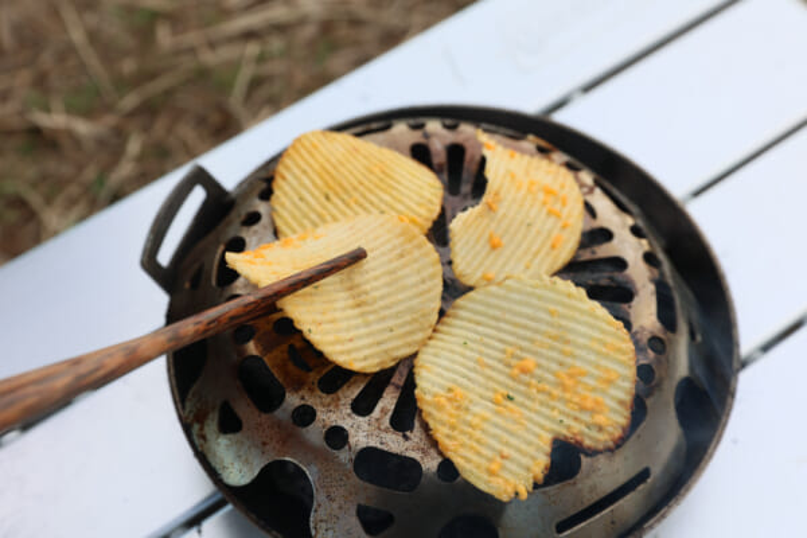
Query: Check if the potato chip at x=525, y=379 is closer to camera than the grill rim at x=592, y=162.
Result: yes
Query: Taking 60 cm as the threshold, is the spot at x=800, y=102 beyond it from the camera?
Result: no
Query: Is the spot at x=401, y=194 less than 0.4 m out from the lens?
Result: yes
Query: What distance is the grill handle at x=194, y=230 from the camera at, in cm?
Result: 23.6 cm
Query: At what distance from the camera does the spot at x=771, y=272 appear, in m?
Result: 0.275 m
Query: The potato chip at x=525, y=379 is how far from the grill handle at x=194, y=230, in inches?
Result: 4.1 in
